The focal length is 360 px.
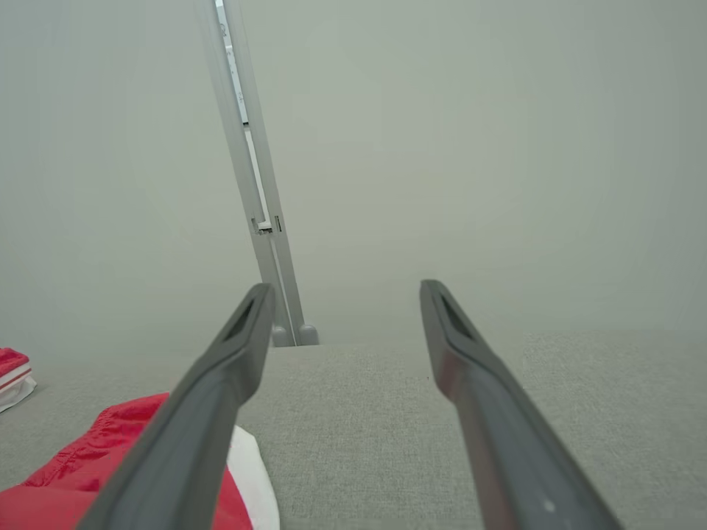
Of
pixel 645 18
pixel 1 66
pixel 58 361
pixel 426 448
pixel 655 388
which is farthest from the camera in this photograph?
pixel 58 361

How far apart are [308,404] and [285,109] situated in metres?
0.56

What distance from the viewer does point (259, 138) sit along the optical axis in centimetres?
72.5

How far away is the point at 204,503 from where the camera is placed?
60mm

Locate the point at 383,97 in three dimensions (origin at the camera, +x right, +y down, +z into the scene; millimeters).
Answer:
(56, -314, 681)

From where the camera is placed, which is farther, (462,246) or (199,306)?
(199,306)

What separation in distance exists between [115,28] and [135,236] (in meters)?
0.42

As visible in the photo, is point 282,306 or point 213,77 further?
point 282,306

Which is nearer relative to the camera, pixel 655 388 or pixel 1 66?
pixel 655 388

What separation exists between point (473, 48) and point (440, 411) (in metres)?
0.61

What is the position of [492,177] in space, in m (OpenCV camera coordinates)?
(0.267, -0.169, 0.712)

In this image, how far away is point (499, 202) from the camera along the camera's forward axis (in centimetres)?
72.6

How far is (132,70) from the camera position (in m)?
0.69

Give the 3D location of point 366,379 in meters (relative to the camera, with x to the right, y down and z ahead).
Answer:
(0.015, 0.130, 0.414)

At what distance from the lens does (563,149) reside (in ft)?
2.25

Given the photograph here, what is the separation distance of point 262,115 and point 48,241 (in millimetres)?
613

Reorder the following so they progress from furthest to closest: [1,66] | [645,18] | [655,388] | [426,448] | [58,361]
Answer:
[58,361]
[1,66]
[645,18]
[655,388]
[426,448]

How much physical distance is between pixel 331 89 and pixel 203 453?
28.44 inches

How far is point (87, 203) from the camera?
31.04 inches

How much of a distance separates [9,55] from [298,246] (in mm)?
732

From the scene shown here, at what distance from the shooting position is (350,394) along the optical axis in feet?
1.27

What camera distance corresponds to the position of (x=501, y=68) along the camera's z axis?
25.70 inches

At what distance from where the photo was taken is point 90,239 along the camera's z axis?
81.7 centimetres
